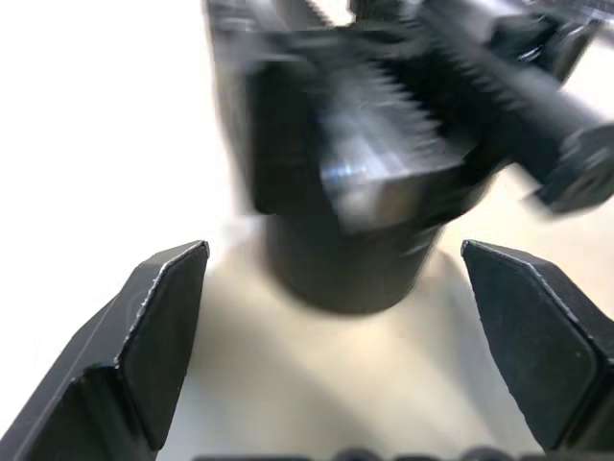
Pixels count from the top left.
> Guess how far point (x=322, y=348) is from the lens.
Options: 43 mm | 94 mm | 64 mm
94 mm
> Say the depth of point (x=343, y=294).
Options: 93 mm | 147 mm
93 mm
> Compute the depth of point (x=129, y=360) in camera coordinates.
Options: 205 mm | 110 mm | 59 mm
59 mm
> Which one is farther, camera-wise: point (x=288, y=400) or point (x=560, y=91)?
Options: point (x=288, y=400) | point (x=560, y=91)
point (x=288, y=400)
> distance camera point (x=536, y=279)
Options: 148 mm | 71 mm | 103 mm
71 mm
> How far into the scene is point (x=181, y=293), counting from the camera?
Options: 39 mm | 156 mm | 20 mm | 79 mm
79 mm
